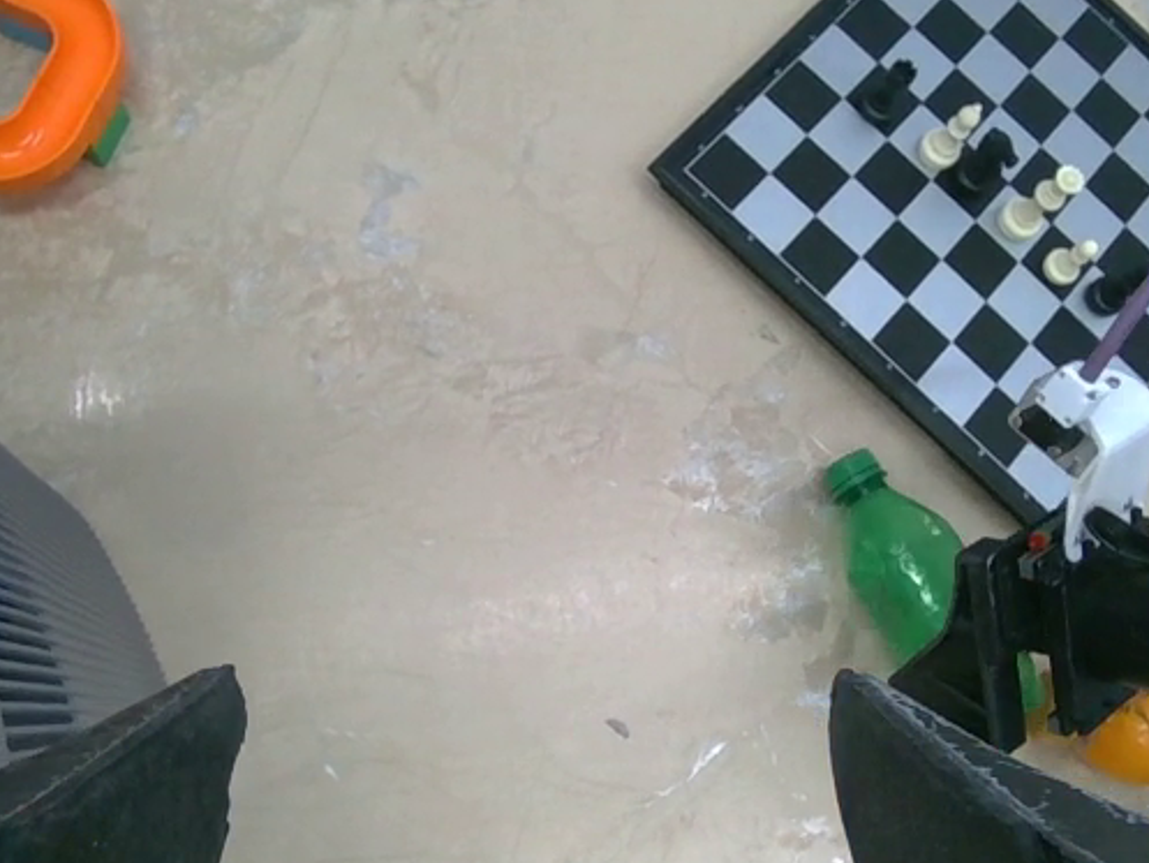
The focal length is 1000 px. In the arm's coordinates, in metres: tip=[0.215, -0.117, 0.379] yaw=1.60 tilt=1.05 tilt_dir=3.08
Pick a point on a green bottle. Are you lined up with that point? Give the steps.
Green bottle: pixel (902, 547)
Going straight down, the gripper lands at: (446, 720)
Error right in the picture ≈ 0.229 m
Error up in the picture ≈ 0.089 m
Picture right, in the arm's axes = (cos(yaw), sin(yaw)) = (cos(1.60), sin(1.60)) = (-0.029, 1.000)
Picture up, in the arm's axes = (-sin(yaw), cos(yaw)) = (-1.000, -0.029)
Move = error right × picture right + error up × picture up = 0.229 × (-0.029, 1.000) + 0.089 × (-1.000, -0.029) = (-0.096, 0.226) m
Goal = tip + move = (0.215, -0.117) + (-0.096, 0.226) = (0.119, 0.109) m
Length of the move = √((-0.096)² + 0.226²) = 0.246 m
Lined up (within 0.02 m)? 0.246 ≥ 0.02, so no
